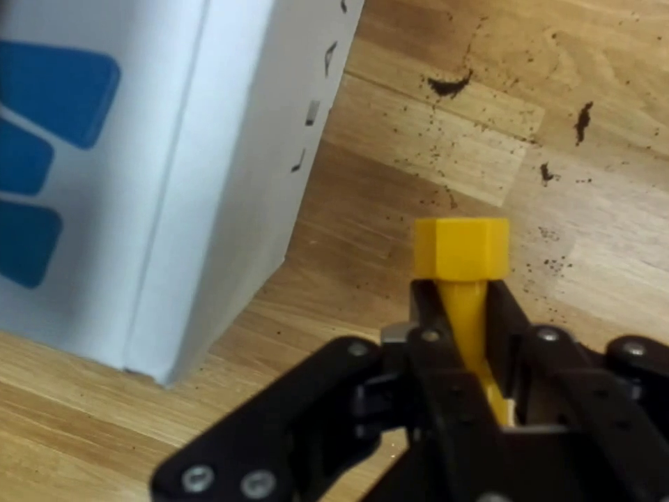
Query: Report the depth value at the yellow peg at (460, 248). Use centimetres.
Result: Close to 15.9 cm.
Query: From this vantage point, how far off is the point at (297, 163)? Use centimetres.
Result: Estimated at 16.8 cm.
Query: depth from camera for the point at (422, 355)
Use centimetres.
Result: It's roughly 11.8 cm from the lens.
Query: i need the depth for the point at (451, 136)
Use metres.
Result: I'd say 0.202 m.
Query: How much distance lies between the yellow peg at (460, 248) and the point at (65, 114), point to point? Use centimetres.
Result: That's roughly 11.1 cm.
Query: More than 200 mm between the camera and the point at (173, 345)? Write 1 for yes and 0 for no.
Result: 0
